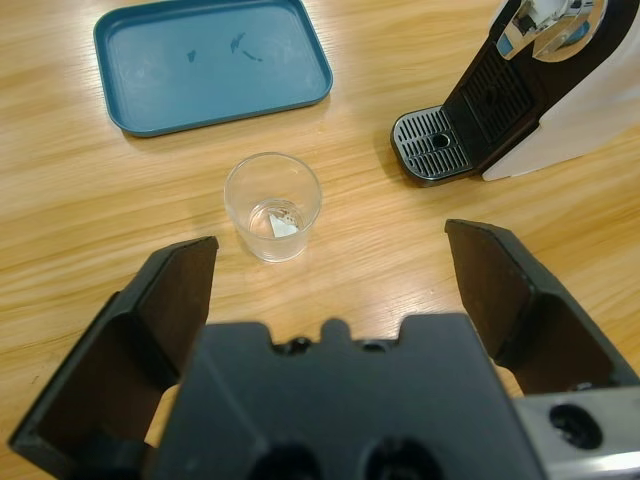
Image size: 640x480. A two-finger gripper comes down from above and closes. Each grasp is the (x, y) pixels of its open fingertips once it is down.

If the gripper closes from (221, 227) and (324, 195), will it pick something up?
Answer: Yes

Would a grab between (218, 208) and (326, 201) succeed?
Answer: Yes

